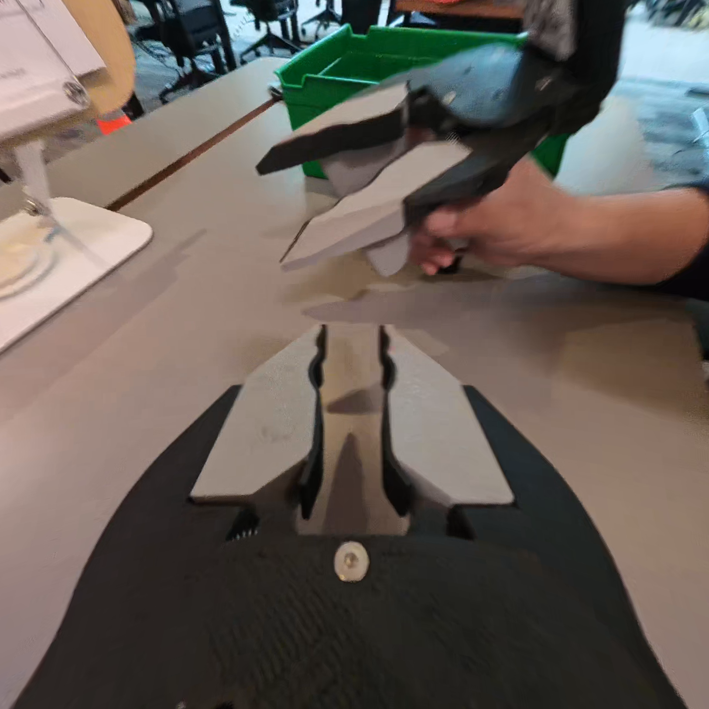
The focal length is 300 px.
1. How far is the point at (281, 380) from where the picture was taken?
9.6cm
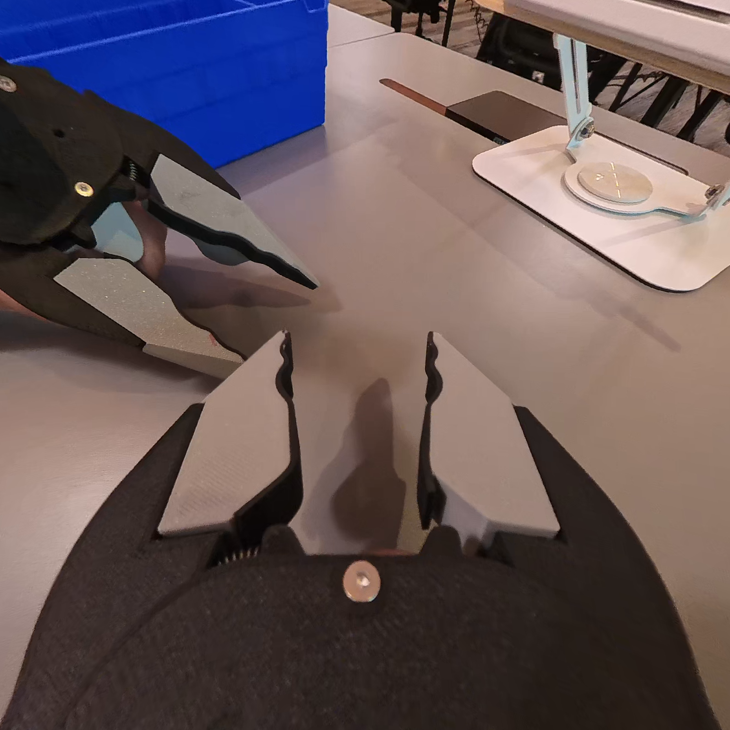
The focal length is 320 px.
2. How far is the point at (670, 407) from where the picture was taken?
18.8cm
